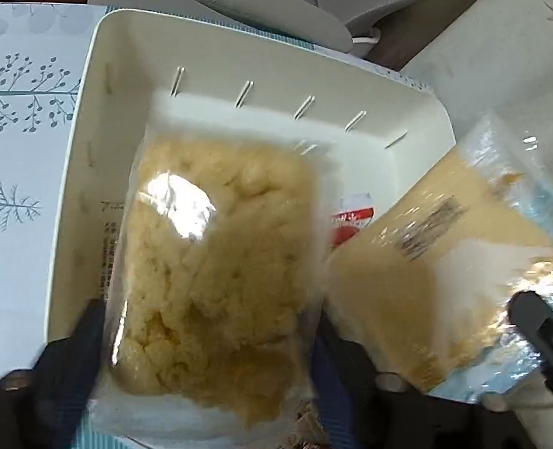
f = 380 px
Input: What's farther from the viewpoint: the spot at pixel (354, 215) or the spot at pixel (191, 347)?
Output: spot at pixel (354, 215)
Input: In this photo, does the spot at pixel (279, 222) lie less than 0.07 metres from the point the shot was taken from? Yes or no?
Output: No
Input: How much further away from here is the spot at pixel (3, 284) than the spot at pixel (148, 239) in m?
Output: 0.116
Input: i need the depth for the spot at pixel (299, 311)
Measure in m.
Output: 0.100
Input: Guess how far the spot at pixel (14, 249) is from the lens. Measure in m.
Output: 0.222
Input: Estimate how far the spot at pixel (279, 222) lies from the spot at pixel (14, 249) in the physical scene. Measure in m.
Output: 0.222
